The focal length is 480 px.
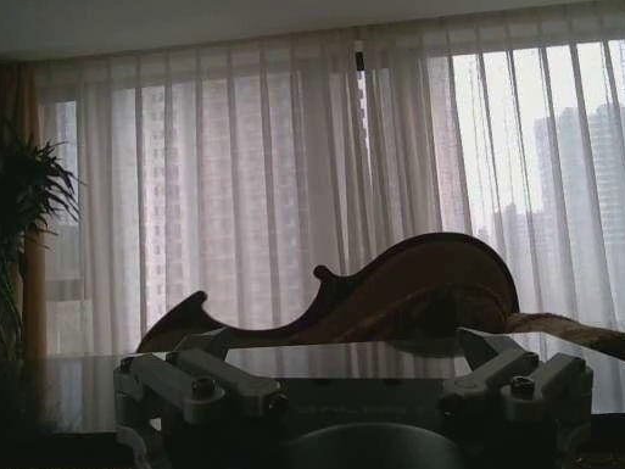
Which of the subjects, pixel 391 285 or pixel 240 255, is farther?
pixel 240 255

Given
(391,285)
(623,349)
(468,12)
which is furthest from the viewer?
(468,12)

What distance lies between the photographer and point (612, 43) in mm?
2598

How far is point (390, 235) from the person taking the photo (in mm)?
2604

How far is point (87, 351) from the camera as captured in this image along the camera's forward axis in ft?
8.70

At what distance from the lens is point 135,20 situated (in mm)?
2311

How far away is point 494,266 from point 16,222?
2.08 meters

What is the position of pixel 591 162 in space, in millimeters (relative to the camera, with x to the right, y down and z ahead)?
(1529, -394, 2542)

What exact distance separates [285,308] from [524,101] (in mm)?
1766

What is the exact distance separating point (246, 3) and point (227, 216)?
3.639 ft

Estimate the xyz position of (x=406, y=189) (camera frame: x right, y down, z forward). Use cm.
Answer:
(52.4, -25.1, 262.9)

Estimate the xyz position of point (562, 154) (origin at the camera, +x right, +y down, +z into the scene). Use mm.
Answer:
(1376, -443, 2561)

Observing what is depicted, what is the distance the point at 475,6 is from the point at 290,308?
1863mm

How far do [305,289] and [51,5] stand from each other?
5.954 feet

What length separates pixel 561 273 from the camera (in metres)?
2.51

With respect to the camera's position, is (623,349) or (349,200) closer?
(623,349)

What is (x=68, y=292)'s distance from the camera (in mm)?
2776

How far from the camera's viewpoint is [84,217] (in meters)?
2.79

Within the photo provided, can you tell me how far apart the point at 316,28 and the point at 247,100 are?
55.4 centimetres

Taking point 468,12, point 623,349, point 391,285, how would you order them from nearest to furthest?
point 623,349 → point 391,285 → point 468,12

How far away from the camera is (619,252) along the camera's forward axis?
2.49m

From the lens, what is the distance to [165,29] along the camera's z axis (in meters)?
2.44
